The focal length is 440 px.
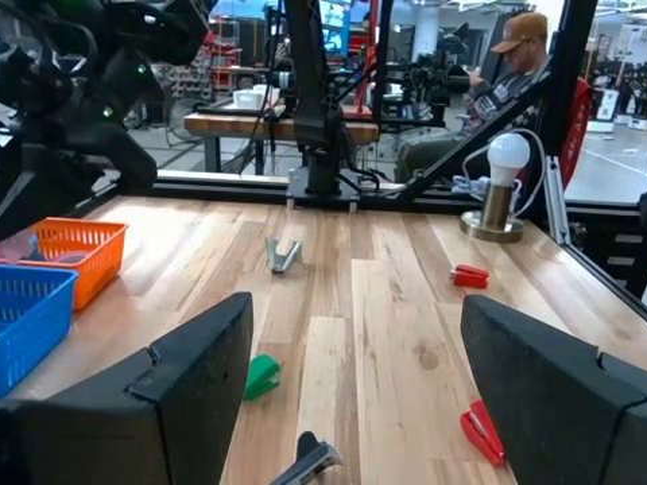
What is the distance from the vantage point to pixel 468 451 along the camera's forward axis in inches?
12.07

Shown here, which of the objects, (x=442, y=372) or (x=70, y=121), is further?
(x=442, y=372)

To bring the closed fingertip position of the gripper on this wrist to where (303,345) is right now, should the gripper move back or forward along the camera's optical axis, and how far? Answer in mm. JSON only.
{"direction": "forward", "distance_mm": 304}

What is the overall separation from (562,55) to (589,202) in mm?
298

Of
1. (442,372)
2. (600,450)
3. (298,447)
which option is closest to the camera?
(600,450)

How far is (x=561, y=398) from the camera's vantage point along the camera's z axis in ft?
0.230

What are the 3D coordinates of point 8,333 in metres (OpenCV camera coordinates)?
(-0.228, 0.066, 0.311)

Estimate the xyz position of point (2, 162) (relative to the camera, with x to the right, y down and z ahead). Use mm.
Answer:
(-261, -65, 350)

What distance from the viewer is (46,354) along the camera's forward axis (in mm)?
372

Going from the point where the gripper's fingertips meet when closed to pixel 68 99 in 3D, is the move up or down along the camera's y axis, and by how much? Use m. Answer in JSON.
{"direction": "up", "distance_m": 0.136}

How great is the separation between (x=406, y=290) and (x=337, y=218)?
0.255 meters

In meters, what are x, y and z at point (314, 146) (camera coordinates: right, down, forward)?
(-0.015, -0.160, 0.726)

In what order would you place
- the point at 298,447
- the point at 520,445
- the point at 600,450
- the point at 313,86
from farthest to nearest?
the point at 313,86 > the point at 298,447 > the point at 520,445 > the point at 600,450

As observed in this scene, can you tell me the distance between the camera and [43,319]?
354 mm

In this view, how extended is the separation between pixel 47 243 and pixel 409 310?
0.430m

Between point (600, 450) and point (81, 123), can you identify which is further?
point (81, 123)

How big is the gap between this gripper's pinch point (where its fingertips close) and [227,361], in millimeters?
38

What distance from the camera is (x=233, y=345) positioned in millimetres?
89

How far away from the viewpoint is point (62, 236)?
0.511 m

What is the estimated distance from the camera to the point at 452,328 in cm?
45.5

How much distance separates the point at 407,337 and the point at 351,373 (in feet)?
0.276

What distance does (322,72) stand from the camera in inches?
26.30

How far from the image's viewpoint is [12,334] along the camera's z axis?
1.032ft

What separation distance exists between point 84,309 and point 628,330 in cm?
58.0

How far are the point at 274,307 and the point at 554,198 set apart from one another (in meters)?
0.538

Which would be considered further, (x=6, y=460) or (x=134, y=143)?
(x=134, y=143)

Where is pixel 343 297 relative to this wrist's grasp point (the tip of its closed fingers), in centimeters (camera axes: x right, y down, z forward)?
(1.3, 4.3, 39.4)
